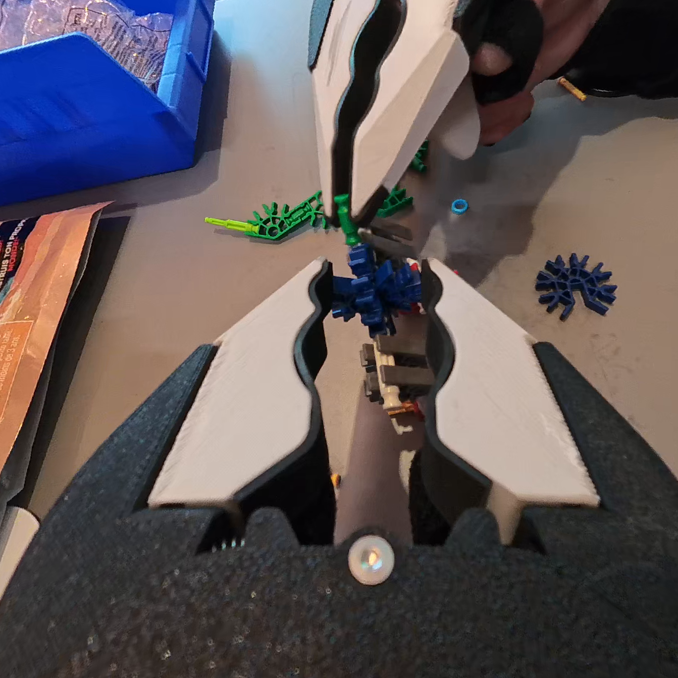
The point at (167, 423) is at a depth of 80 millimeters.
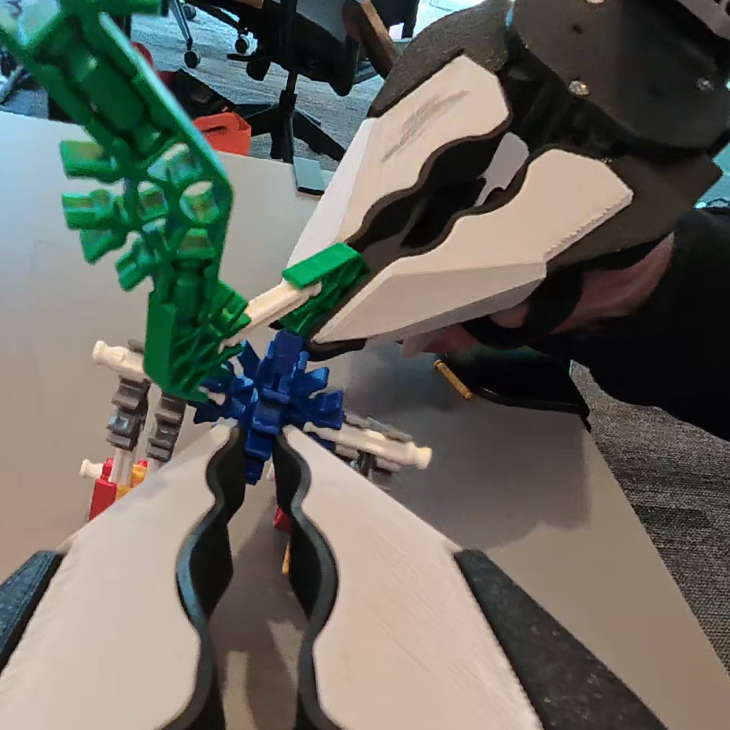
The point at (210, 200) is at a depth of 97 millimeters.
